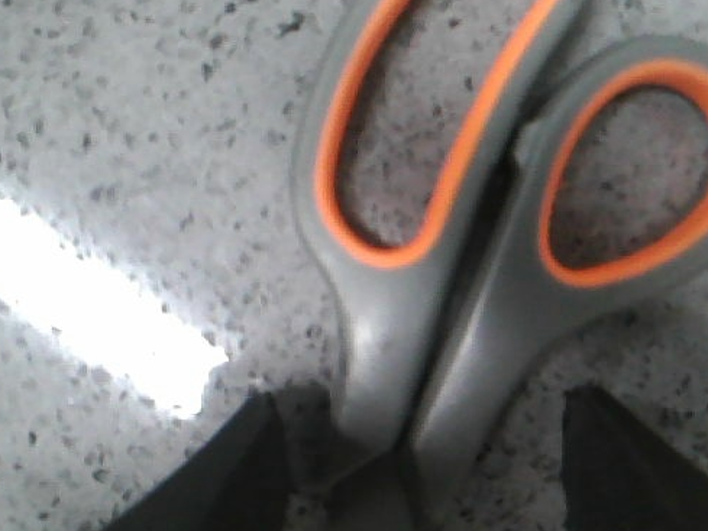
Q: In a straight line, how far is the scissors @ <436, 369> from the fingertips? (in meters) Format: JSON
A: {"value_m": 0.013}
